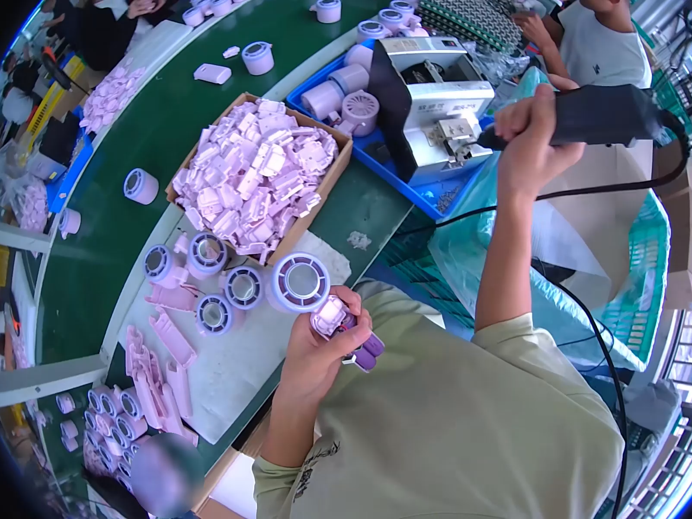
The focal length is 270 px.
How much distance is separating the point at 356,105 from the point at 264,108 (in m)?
0.13

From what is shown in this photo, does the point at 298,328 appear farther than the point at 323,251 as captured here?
No

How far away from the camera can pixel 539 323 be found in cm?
35.3

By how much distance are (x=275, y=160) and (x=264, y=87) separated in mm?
299

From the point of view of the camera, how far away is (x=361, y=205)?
1.282ft

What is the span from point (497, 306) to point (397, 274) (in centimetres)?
83.1

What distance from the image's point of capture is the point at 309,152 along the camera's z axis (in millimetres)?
312

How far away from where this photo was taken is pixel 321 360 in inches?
9.04

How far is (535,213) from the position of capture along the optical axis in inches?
22.48

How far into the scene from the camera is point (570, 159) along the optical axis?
0.502ft

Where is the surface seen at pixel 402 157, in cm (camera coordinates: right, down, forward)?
(7.8, -14.2, 34.5)

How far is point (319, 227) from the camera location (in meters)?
0.38

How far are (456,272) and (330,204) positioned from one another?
255mm

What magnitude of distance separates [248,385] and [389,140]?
0.43 meters

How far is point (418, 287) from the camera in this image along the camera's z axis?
1.13 metres

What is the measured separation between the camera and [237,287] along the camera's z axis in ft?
1.04

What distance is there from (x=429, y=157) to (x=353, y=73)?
207 mm

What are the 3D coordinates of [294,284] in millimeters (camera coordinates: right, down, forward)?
(-46, 23, 234)

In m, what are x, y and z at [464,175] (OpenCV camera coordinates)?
(0.191, -0.136, 0.385)
